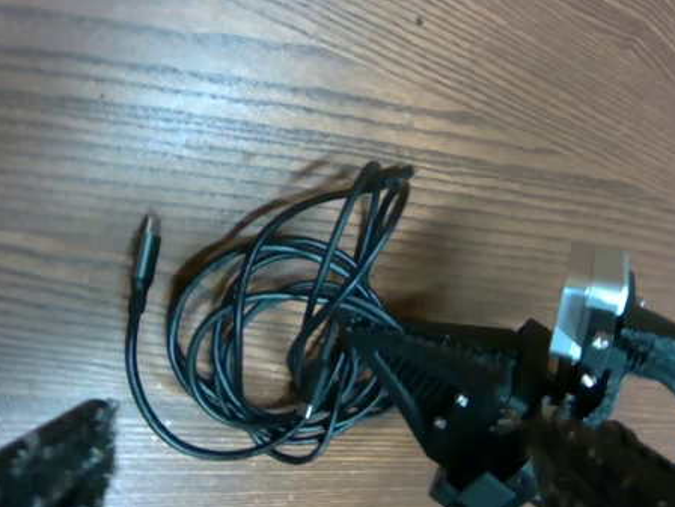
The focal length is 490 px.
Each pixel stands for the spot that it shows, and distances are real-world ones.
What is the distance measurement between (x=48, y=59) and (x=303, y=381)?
0.20 m

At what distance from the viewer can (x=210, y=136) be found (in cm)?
22.7

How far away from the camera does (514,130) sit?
0.31 meters

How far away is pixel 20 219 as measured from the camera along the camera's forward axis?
201mm

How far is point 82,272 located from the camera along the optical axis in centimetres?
21.7

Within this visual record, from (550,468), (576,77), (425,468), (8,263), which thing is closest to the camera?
(550,468)

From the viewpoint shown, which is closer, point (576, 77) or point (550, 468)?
point (550, 468)

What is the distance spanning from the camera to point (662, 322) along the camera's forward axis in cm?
19.6

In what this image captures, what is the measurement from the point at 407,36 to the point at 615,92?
0.576 feet

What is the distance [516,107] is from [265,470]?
267 millimetres

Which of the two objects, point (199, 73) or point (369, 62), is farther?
point (369, 62)

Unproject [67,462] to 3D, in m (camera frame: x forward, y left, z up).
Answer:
(0.077, 0.044, -0.034)

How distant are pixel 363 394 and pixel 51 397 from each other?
161 mm

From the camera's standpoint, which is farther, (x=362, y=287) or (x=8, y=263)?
(x=362, y=287)

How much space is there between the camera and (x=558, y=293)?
36.5cm

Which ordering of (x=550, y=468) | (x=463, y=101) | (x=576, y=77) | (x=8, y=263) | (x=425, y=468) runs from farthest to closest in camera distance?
(x=425, y=468) → (x=576, y=77) → (x=463, y=101) → (x=8, y=263) → (x=550, y=468)

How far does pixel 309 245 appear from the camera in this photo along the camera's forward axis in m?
0.26

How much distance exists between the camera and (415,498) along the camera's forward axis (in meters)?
0.35

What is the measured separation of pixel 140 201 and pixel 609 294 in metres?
0.20

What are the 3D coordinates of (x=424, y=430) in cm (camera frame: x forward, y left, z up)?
(24.6, -4.3, -8.9)

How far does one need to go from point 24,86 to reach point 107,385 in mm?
137

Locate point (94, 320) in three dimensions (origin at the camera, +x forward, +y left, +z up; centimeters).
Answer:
(22.4, 11.3, -3.1)

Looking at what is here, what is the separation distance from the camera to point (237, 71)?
0.741 feet
